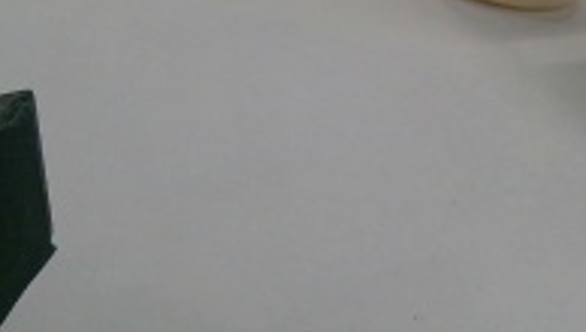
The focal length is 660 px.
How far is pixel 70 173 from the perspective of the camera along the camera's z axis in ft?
0.683

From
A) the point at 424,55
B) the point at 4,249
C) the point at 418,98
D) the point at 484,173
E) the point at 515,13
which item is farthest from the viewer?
the point at 515,13

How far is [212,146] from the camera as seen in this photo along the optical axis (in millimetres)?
229

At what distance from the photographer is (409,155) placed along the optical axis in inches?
9.46

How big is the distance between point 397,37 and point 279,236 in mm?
151

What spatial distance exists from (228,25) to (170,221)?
130 millimetres

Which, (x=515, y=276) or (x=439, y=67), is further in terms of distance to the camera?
(x=439, y=67)

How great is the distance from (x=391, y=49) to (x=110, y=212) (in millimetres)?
161

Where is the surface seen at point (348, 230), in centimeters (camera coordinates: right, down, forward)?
(1.7, 2.0, 20.5)

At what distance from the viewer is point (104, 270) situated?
181 mm

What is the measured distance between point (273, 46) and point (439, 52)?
0.080 metres

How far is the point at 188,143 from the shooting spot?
0.748 feet

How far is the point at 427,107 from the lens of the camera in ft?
0.879

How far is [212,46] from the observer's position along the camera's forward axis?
0.927 ft

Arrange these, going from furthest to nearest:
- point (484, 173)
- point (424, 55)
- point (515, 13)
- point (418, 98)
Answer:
point (515, 13)
point (424, 55)
point (418, 98)
point (484, 173)

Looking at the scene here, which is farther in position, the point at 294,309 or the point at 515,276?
the point at 515,276

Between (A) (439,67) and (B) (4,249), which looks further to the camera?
(A) (439,67)

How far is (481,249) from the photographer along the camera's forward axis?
20.7 centimetres

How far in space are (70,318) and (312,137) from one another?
0.108 meters

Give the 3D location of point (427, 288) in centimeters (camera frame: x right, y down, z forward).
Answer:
(3.9, 3.5, 19.1)

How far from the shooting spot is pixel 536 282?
0.199 meters

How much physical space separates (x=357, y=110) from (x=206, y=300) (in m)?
0.111

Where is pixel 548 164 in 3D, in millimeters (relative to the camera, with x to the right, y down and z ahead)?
(97, -1, 248)
